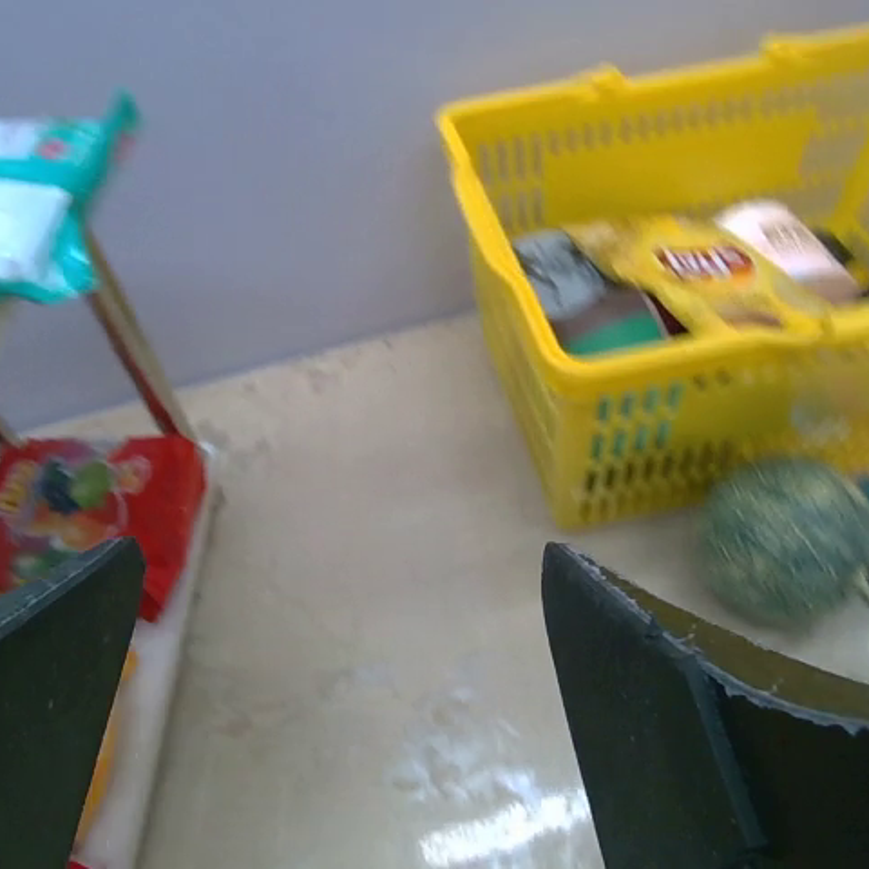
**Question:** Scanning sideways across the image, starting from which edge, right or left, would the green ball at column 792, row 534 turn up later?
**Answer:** left

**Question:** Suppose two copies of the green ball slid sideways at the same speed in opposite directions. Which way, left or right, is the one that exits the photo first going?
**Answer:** right

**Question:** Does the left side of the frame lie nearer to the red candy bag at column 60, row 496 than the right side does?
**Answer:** yes

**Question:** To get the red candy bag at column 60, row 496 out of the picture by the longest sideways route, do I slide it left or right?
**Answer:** right

